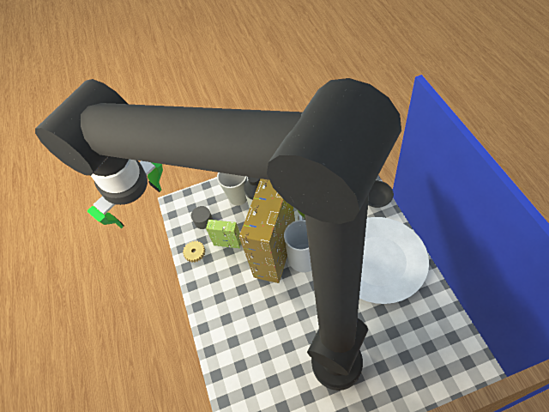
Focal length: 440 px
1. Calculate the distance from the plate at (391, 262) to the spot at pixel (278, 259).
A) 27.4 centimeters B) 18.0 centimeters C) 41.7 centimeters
A
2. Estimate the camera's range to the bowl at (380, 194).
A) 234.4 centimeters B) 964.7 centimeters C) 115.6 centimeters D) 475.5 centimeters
C
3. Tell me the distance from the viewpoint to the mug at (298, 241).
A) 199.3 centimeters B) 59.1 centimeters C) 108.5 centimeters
C
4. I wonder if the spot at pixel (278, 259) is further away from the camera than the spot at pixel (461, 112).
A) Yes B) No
B
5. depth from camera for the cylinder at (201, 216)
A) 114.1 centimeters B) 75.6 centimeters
A
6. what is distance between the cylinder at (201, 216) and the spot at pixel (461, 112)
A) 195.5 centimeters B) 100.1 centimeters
A
